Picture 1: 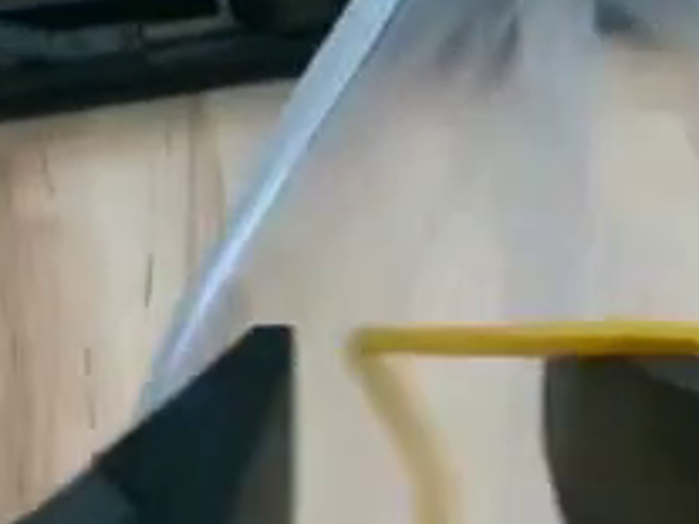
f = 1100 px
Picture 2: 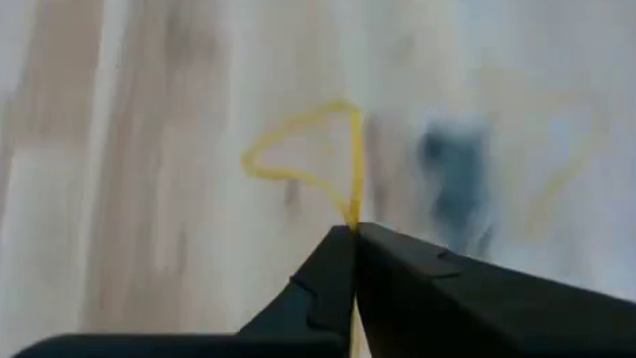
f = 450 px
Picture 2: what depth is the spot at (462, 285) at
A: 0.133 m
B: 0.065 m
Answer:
B
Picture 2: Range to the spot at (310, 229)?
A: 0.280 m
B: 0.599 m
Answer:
A
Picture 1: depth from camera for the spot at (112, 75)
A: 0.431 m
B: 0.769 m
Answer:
A
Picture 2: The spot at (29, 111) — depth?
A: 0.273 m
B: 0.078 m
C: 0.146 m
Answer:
A
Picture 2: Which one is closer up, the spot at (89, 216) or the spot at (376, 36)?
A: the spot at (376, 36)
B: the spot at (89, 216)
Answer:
B
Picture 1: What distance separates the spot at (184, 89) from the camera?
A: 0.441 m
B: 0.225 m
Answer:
A
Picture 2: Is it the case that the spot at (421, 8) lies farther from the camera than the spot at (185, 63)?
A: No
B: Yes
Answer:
B
